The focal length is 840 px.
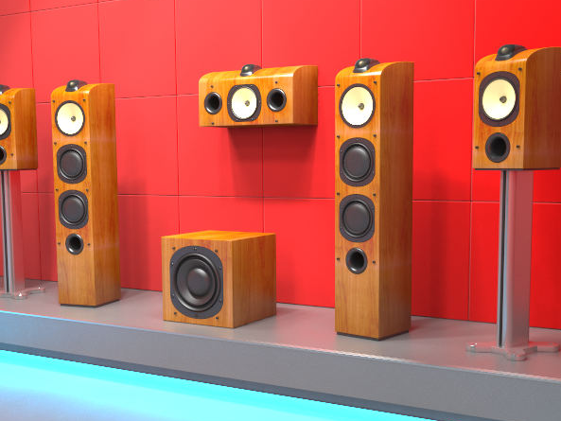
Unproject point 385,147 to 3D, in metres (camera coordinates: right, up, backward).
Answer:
(0.38, 0.23, -3.11)

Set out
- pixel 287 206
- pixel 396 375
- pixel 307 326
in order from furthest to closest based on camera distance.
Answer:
1. pixel 287 206
2. pixel 307 326
3. pixel 396 375

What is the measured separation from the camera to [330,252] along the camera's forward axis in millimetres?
3818

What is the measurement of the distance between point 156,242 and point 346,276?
1436 millimetres

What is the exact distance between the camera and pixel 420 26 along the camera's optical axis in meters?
3.55

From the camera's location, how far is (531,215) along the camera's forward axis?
295 cm

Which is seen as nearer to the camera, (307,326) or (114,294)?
(307,326)

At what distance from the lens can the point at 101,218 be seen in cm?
390

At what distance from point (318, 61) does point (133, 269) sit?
58.6 inches

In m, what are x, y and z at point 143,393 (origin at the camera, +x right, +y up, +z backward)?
(-0.55, -0.74, -3.33)

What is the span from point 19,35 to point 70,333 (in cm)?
197

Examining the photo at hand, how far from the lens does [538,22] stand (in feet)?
10.9

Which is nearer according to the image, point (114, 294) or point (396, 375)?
point (396, 375)

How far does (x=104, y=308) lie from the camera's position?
384 cm

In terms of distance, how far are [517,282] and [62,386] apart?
1.86 m

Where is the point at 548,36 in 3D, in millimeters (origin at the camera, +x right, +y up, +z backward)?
(1027, 665, -3294)

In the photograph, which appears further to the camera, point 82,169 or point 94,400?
point 82,169

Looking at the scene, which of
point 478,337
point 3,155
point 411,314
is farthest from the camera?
point 3,155

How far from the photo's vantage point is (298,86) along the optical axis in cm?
365

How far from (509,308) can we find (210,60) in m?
1.95

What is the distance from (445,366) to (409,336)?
0.48m

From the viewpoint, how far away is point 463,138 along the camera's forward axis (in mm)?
3483

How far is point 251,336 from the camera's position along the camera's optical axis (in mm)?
3229
